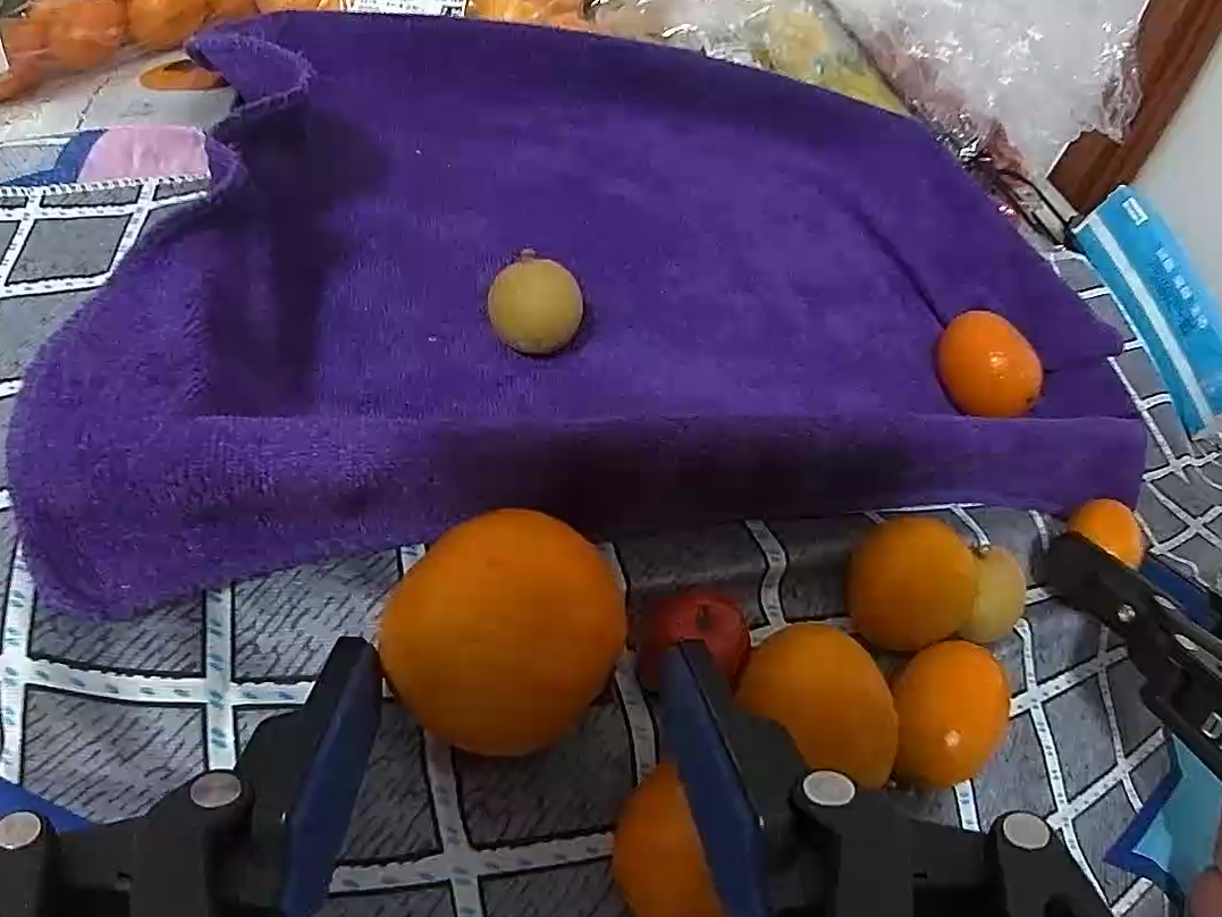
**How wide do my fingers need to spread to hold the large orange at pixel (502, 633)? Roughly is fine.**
4 cm

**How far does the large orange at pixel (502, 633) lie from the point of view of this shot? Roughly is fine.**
11 cm

